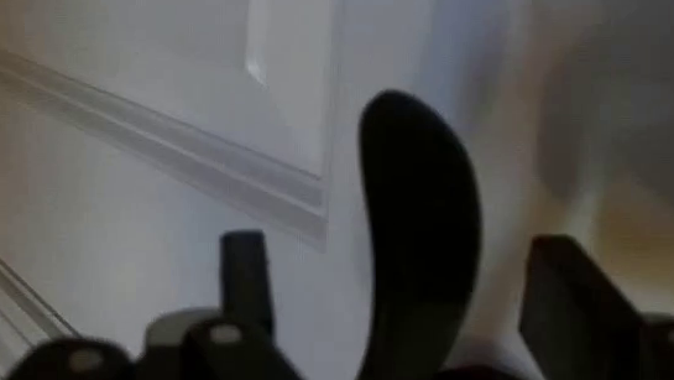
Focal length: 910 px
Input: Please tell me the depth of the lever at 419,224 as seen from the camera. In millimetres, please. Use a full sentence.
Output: Seen from the camera, the lever at 419,224 lies at a depth of 172 mm.
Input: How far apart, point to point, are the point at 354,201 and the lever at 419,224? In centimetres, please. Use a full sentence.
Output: From the point at 354,201 to the lever at 419,224 it is 9.4 cm.
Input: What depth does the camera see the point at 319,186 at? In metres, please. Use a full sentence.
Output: Relative to the camera, the point at 319,186 sits at a depth of 0.280 m.
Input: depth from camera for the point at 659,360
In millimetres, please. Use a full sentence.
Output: Seen from the camera, the point at 659,360 lies at a depth of 124 mm.
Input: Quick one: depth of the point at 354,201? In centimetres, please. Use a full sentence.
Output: The point at 354,201 has a depth from the camera of 26.6 cm.
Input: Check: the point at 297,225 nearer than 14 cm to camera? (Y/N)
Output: N
